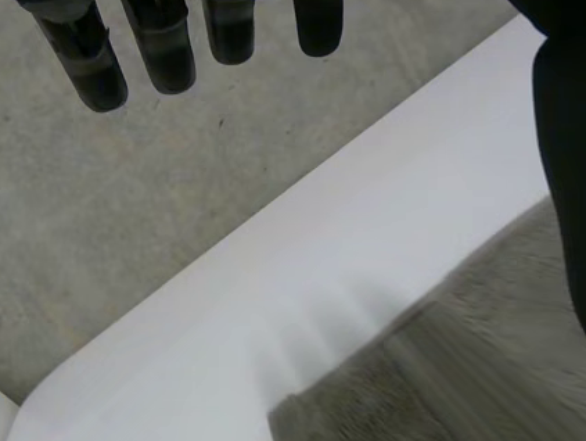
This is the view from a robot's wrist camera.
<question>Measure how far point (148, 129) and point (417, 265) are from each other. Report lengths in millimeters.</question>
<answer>352 mm</answer>
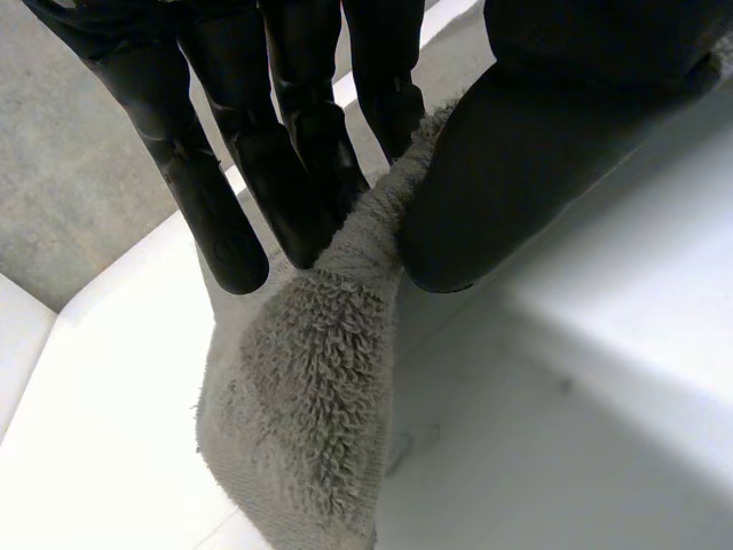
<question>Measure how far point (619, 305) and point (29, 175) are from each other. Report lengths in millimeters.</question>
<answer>648 mm</answer>
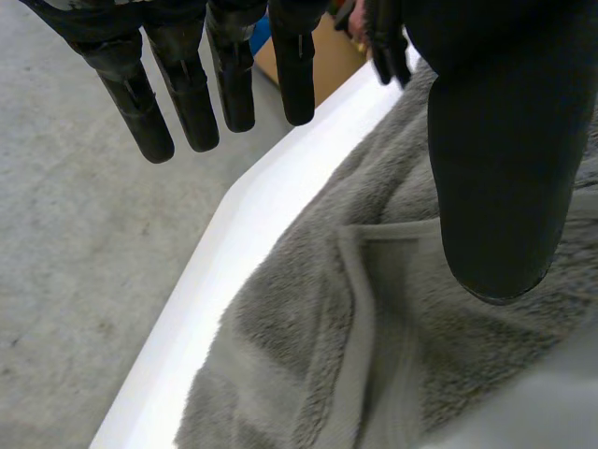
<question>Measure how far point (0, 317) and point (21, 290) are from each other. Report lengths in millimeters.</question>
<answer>47 mm</answer>
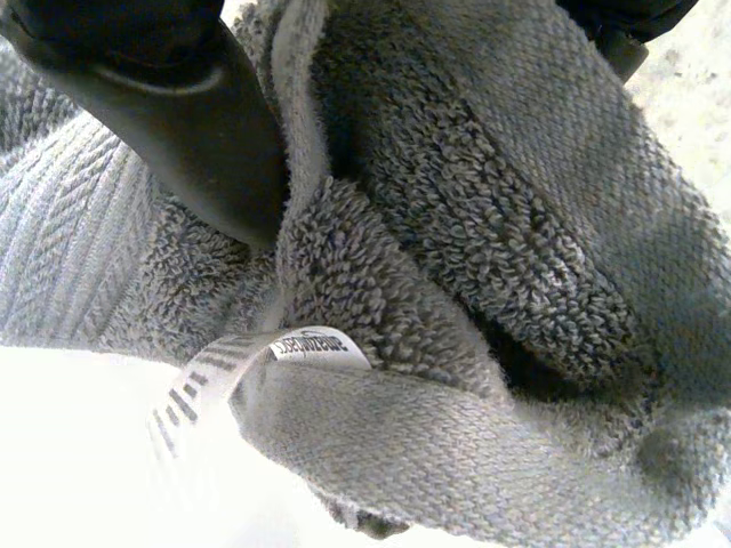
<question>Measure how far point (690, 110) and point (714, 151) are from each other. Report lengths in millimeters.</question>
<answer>53 mm</answer>
